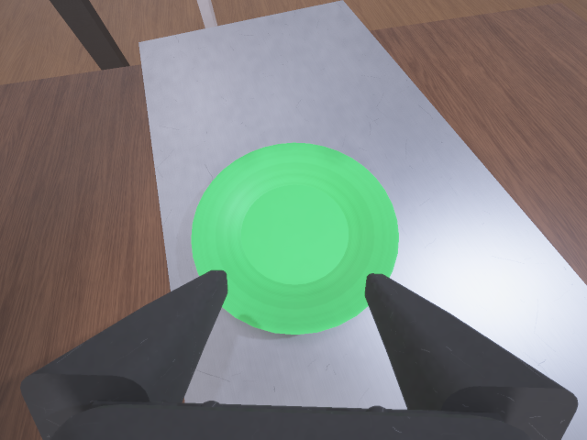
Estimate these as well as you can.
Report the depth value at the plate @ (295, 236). 23.2 centimeters or so.
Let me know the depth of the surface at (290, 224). Close to 23.8 centimeters.
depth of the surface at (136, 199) The surface at (136, 199) sits about 25.9 centimeters away.
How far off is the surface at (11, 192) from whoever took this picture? 26.5 centimeters.
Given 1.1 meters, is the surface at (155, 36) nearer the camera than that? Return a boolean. False
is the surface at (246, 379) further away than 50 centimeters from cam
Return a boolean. False
